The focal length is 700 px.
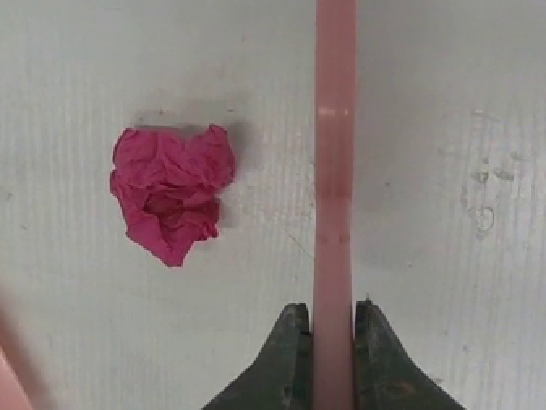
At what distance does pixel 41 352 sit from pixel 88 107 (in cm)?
11.5

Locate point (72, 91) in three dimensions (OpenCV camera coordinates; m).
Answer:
(-0.087, -0.049, 0.313)

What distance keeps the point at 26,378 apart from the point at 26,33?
156 millimetres

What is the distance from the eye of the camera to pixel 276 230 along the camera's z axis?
303mm

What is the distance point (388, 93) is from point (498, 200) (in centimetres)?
6.4

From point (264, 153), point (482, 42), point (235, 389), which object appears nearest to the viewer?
point (235, 389)

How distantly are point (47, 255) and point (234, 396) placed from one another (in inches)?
9.82

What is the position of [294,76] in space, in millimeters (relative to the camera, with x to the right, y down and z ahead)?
(9, -54, 295)

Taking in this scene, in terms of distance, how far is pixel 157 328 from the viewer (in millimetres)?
318

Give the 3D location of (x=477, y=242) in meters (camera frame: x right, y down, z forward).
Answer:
(0.086, 0.015, 0.289)

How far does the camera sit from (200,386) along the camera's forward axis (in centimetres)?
31.7

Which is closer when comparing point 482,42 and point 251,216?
point 482,42

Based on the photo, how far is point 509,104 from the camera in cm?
28.0

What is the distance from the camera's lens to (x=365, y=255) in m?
0.30

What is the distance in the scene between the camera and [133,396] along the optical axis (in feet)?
1.06

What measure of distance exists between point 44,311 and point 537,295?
220 millimetres

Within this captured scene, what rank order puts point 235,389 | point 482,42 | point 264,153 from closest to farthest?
point 235,389
point 482,42
point 264,153

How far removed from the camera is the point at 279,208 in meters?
0.30

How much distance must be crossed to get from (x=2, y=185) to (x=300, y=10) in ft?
0.50

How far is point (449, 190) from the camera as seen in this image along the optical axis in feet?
0.95

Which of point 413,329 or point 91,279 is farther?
point 91,279

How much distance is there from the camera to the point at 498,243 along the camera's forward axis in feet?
0.94
